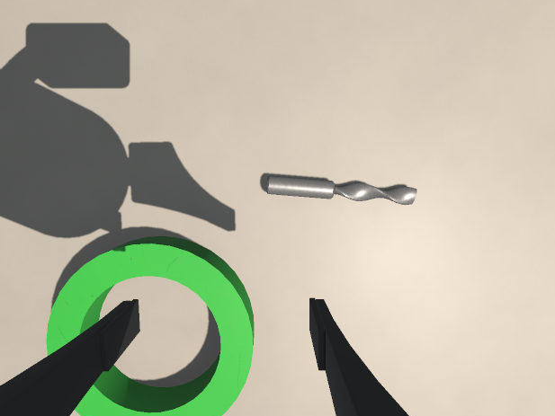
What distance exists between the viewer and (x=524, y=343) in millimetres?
229

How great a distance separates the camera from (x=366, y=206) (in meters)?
0.218

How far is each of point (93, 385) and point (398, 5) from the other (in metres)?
0.269

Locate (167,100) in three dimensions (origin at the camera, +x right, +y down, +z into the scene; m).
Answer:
(-0.063, -0.062, 0.208)

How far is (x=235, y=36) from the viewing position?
0.678ft

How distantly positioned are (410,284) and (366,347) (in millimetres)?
47

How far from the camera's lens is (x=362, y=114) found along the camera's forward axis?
0.700ft

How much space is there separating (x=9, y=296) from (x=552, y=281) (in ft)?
1.067

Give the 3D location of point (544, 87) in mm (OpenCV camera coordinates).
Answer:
(154, -70, 216)

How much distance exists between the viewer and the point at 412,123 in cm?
21.5

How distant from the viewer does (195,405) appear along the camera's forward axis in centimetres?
20.0

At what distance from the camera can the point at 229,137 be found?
21.2 cm

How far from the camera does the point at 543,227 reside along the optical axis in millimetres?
223

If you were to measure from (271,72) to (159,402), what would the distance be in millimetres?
199

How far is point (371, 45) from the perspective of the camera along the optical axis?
0.210m

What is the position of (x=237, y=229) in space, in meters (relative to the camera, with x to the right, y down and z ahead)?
(-0.024, 0.013, 0.217)

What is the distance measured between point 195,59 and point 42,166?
10.8 cm
